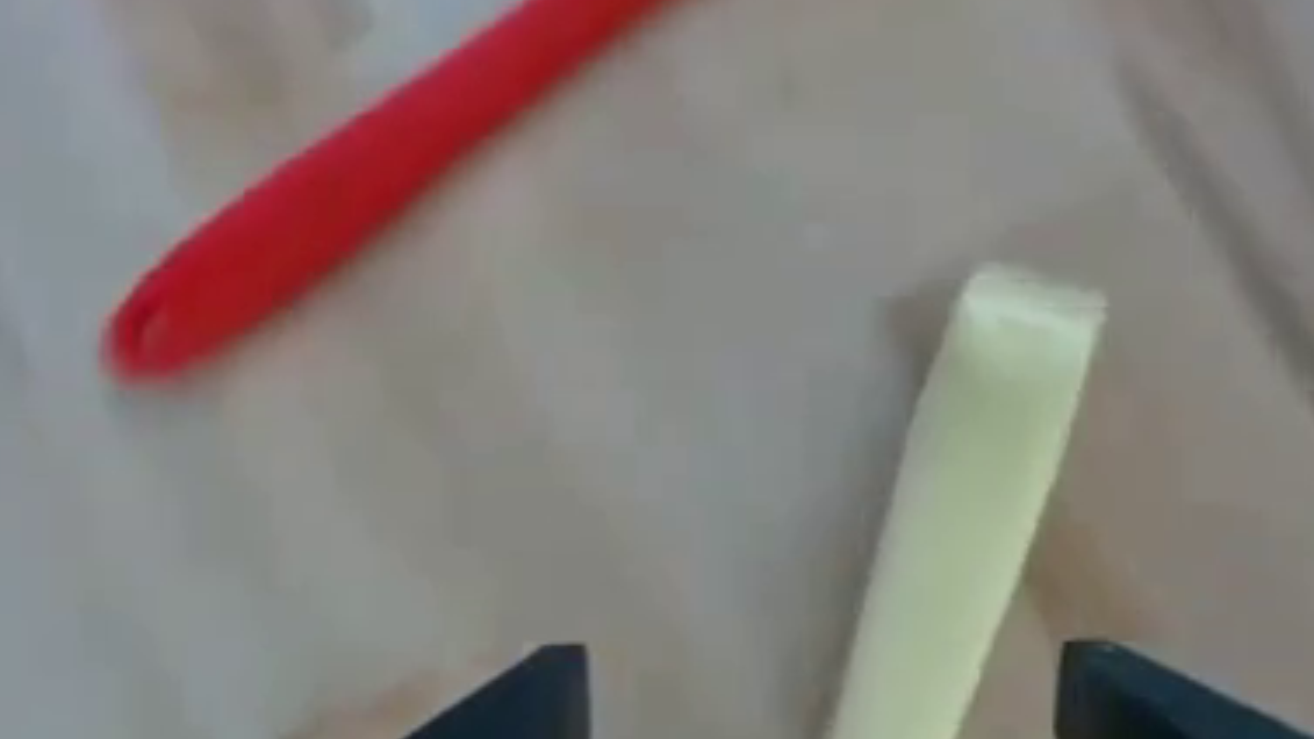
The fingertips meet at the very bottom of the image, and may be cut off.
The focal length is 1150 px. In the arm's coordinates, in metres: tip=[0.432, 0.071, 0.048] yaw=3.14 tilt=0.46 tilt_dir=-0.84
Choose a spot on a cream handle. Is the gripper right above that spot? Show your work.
Cream handle: at (939, 587)
Where the gripper would land: (925, 648)
Gap right in the picture ≈ 0.002 m
Gap up in the picture ≈ 0.008 m
Picture right, in the arm's axes = (cos(yaw), sin(yaw)) = (cos(3.14), sin(3.14)) = (-1.000, 0.002)
Picture up, in the arm's axes = (-sin(yaw), cos(yaw)) = (-0.002, -1.000)
Move = gap right × picture right + gap up × picture up = 0.002 × (-1.000, 0.002) + 0.008 × (-0.002, -1.000) = (-0.002, -0.008) m
New position = tip + move = (0.432, 0.071) + (-0.002, -0.008) = (0.430, 0.063) m
Distance to move = √((-0.002)² + (-0.008)²) = 0.008 m
Lined up (within 0.02 m)? 0.008 < 0.02, so yes
